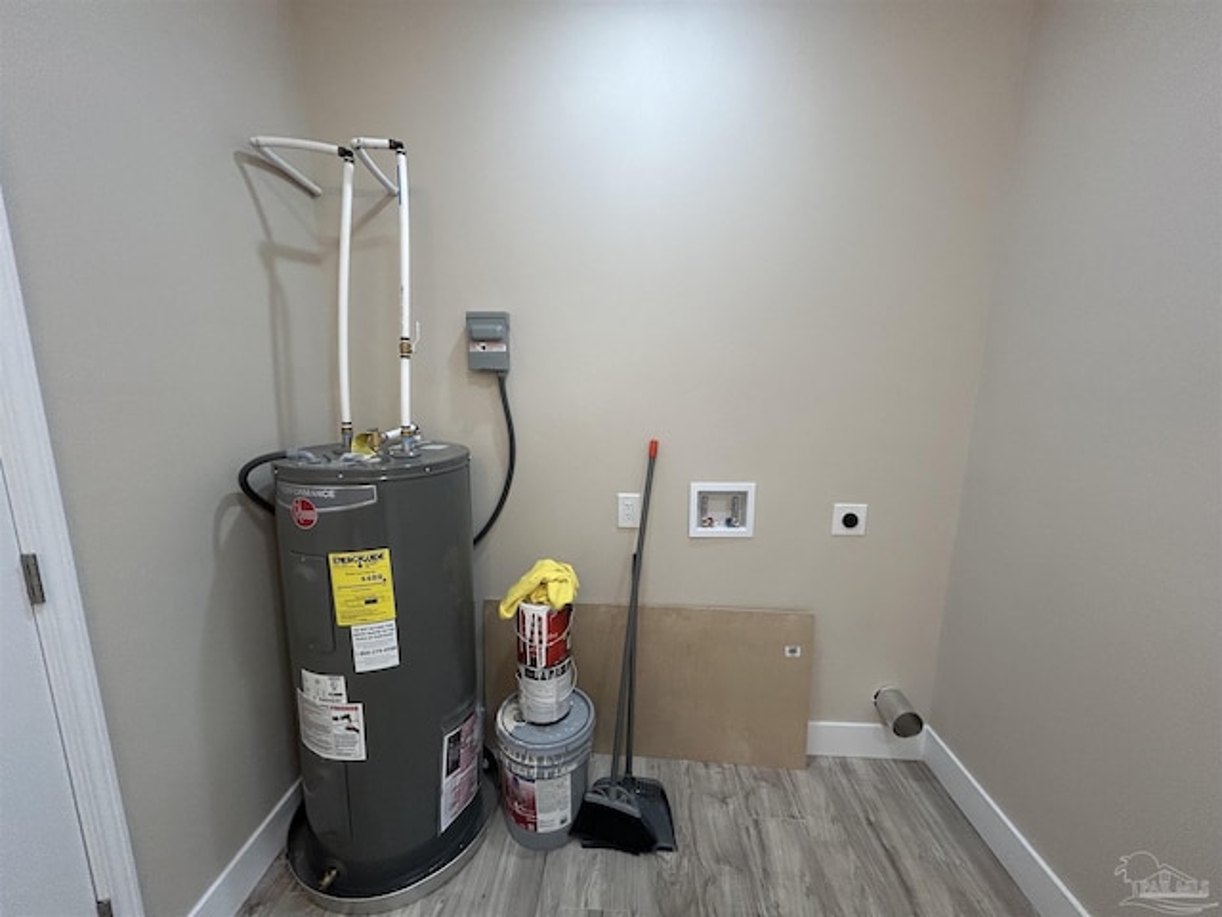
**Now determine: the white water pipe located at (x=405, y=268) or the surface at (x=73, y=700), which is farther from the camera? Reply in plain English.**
Between the white water pipe located at (x=405, y=268) and the surface at (x=73, y=700), the more distant from the lens is the white water pipe located at (x=405, y=268).

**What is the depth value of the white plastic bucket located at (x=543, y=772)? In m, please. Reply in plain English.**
The range from the camera to the white plastic bucket located at (x=543, y=772) is 1.58 meters.

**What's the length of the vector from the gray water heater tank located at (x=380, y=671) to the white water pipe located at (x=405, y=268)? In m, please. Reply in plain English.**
The actual distance between the gray water heater tank located at (x=380, y=671) and the white water pipe located at (x=405, y=268) is close to 1.05 meters.

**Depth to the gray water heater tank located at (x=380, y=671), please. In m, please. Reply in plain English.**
The estimated depth of the gray water heater tank located at (x=380, y=671) from the camera is 1.39 meters.

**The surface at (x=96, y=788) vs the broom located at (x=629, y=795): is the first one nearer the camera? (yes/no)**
Yes.

